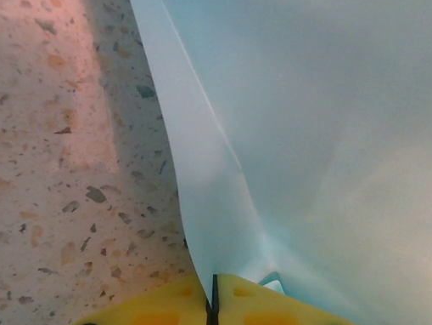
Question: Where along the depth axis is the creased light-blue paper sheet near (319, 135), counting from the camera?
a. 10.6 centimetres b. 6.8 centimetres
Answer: a. 10.6 centimetres

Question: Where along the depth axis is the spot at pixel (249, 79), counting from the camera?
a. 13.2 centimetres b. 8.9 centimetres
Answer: b. 8.9 centimetres

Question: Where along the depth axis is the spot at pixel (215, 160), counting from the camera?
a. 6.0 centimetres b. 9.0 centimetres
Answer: b. 9.0 centimetres

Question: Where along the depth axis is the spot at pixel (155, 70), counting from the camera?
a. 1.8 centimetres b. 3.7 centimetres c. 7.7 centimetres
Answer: c. 7.7 centimetres

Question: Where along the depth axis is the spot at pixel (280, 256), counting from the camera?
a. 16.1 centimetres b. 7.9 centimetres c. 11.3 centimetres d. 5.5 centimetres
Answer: c. 11.3 centimetres

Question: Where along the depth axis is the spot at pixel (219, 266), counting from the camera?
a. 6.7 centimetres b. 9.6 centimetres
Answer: b. 9.6 centimetres

